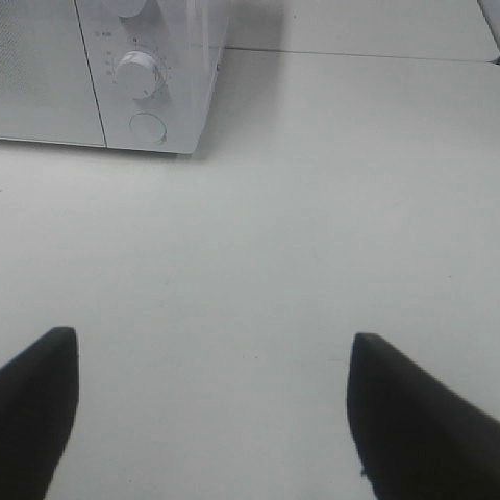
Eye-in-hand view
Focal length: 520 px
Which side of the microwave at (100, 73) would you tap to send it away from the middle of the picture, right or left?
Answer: right
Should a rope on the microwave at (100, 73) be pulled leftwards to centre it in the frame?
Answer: no
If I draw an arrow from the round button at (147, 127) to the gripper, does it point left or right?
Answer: right
